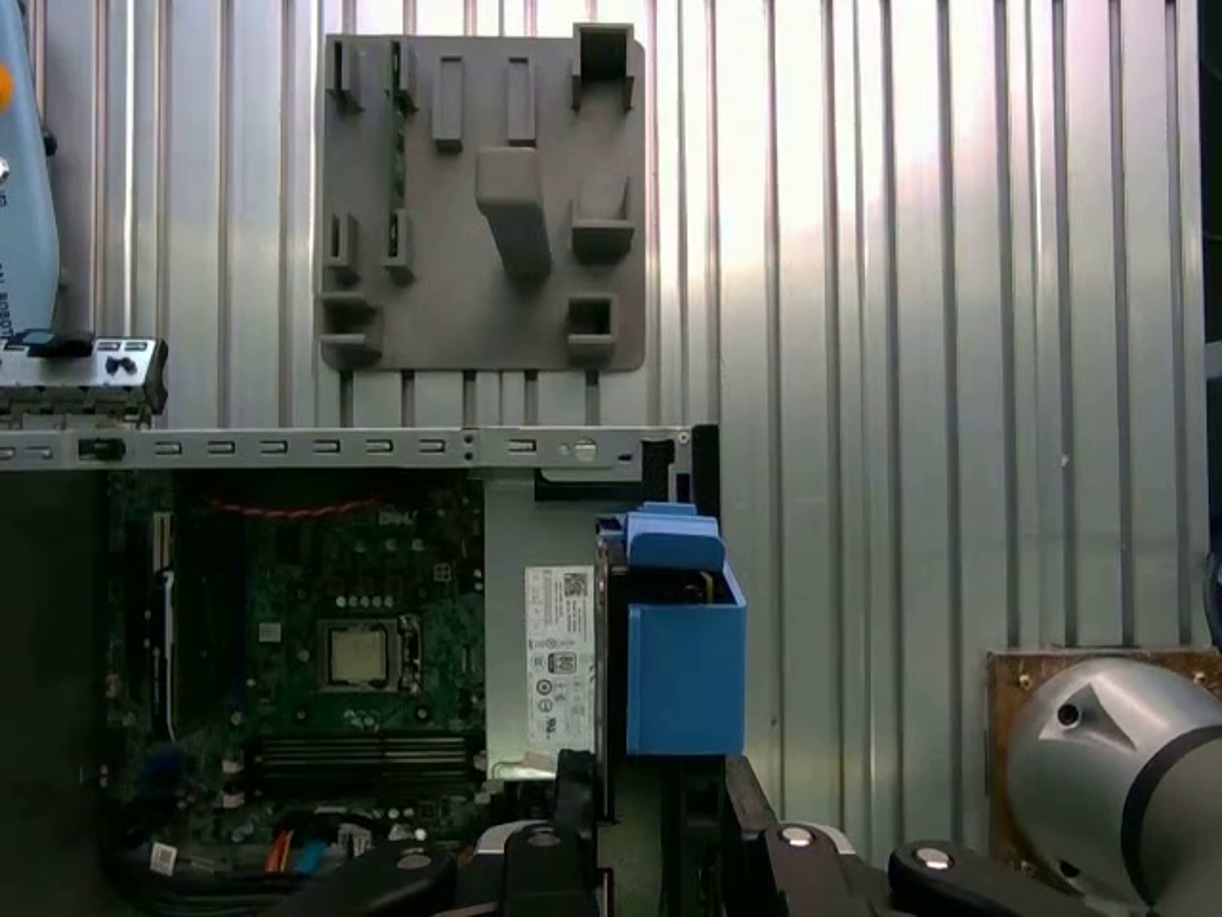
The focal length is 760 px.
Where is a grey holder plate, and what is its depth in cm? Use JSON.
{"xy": [422, 291], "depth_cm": 48.2}
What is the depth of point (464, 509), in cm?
46.9
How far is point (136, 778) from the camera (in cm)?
45.4
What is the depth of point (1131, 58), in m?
0.512
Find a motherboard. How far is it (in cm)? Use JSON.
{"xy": [294, 612], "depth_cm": 46.4}
